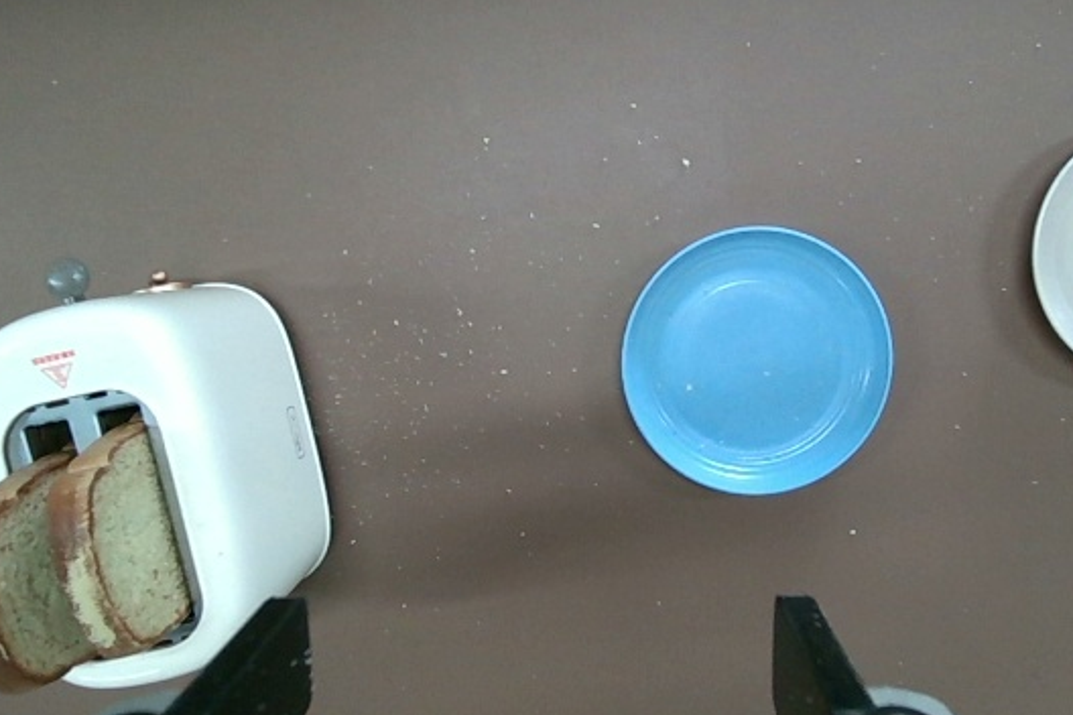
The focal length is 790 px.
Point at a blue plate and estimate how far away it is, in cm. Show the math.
Position in the image: (756, 338)
Endpoints: (622, 361), (891, 361)
Span in pixels = 891 - 622 = 269 px
Real span: about 19.6 cm
Distance = focal length * real span / span in pixels = 790 * 19.6 / 269 = 57.6 cm
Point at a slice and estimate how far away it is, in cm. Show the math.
Position in the image: (21, 636)
Endpoints: (2, 479), (26, 689)
Span in pixels = sqrt((26 - 2)^2 + (689 - 479)^2) = 211 px
Real span: about 10.5 cm
Distance = focal length * real span / span in pixels = 790 * 10.5 / 211 = 39.3 cm
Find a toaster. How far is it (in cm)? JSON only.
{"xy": [187, 356], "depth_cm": 44.6}
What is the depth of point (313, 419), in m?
0.595
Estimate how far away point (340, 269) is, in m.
0.587
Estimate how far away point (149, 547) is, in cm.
41.8
